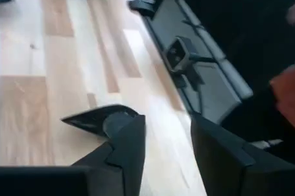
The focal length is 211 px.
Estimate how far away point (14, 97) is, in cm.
21.7
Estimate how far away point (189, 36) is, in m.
2.260
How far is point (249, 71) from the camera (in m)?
1.993
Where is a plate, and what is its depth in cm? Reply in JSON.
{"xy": [100, 121], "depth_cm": 22.8}
